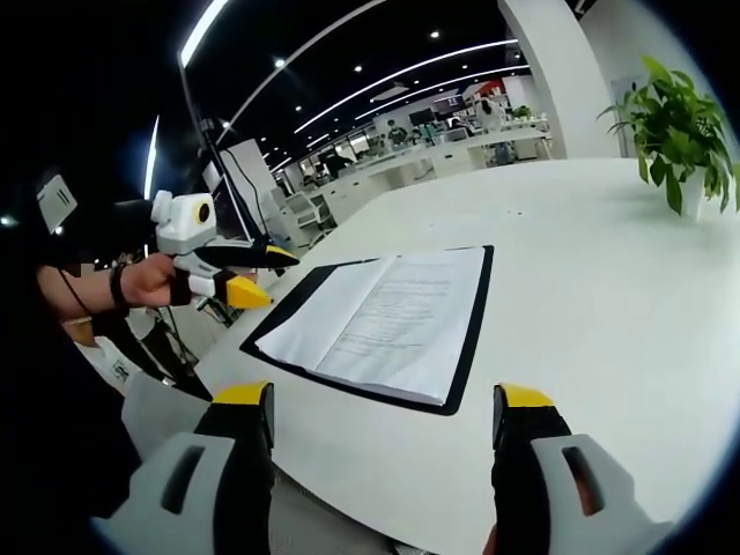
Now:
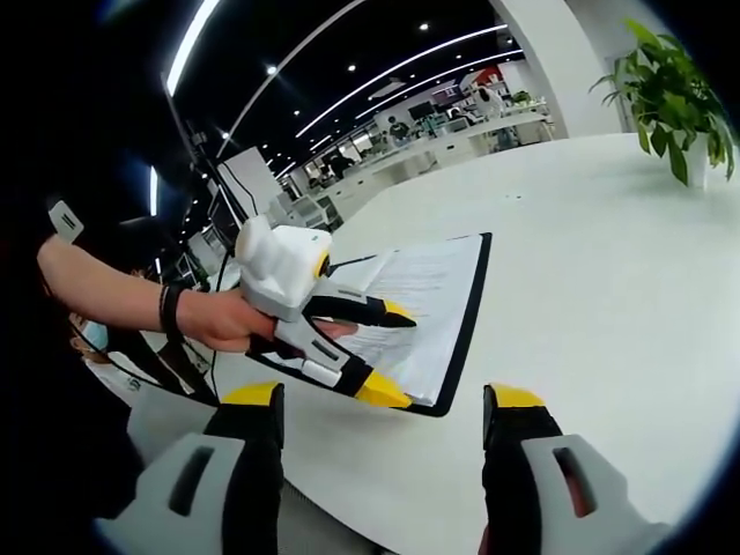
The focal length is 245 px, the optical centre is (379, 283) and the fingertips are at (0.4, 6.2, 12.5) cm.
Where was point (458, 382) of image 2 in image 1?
[466, 382]
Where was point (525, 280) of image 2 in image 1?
[526, 292]
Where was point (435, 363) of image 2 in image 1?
[443, 364]
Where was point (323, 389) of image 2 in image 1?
[322, 385]
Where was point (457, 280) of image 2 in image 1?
[462, 288]
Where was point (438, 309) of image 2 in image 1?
[445, 313]
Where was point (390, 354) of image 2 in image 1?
[398, 353]
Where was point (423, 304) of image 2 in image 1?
[430, 308]
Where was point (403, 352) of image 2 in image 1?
[411, 352]
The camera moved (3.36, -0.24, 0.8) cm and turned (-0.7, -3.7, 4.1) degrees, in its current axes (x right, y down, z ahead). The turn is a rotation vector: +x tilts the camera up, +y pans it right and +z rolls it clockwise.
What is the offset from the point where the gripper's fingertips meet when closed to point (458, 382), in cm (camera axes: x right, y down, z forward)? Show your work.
Match in image 1: (466, 382)
Lens distortion: too large to triangulate
Estimated depth ~ 21.0 cm
Right of the camera ~ 7.5 cm
Down from the camera ~ 9.4 cm
From the fingertips = (right, down, depth) - fingertips = (7.5, 9.4, 21.0) - (0.4, 6.2, 12.5) = (7.1, 3.2, 8.5) cm
Is that point where the fingertips would close? no
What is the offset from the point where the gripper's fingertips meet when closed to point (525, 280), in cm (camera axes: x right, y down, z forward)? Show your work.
Match in image 1: (526, 292)
Lens distortion: too large to triangulate
Estimated depth ~ 26.5 cm
Right of the camera ~ 18.1 cm
Down from the camera ~ -0.4 cm
From the fingertips = (right, down, depth) - fingertips = (18.1, -0.4, 26.5) - (0.4, 6.2, 12.5) = (17.7, -6.6, 14.0) cm
Is that point where the fingertips would close? no
